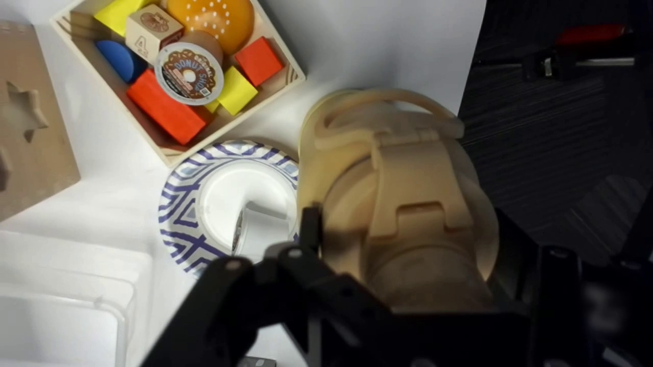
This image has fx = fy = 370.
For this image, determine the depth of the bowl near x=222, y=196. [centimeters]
Estimated at 37.7 centimeters.
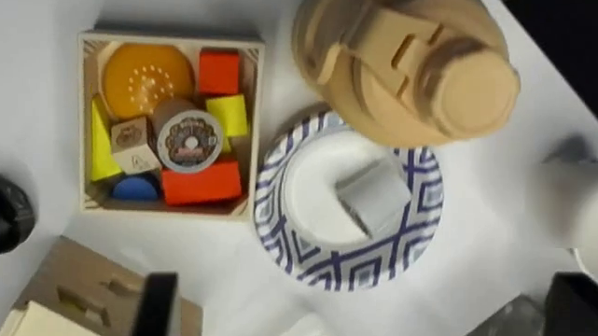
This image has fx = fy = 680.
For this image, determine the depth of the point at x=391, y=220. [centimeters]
Estimated at 58.3 centimeters.
